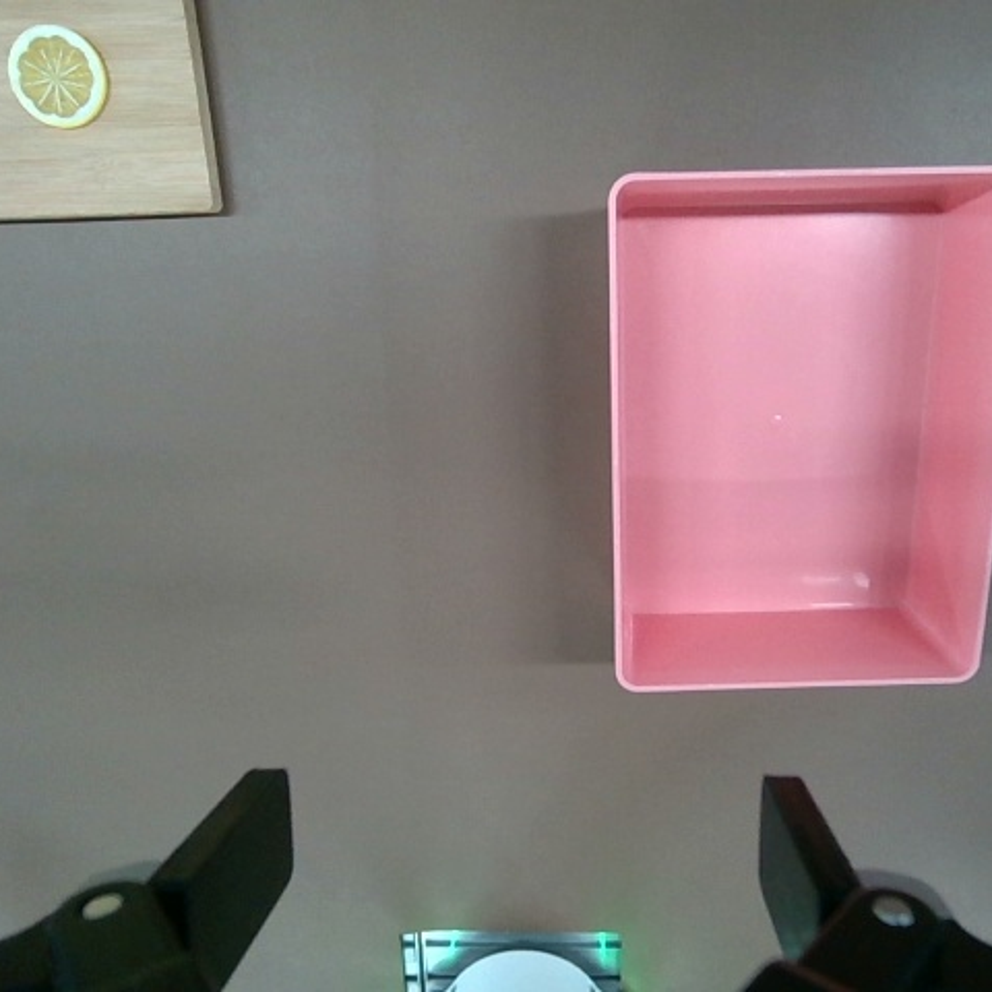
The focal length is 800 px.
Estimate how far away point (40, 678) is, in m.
0.638
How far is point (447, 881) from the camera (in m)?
0.695
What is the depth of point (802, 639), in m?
0.577
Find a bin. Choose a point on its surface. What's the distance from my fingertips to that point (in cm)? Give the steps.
Where the fingertips would meet: at (533, 790), depth: about 16.4 cm
Bin: at (974, 412), depth: about 51.1 cm
Forward = object depth - fingertip depth = 51.1 - 16.4 = 34.7 cm
Right of the fingertips: about 26.0 cm
Down from the fingertips: about -11.6 cm
Straight-line distance = sqrt(forward^2 + right^2 + down^2) = sqrt(34.7^2 + 26.0^2 + (-11.6)^2) = 44.9 cm
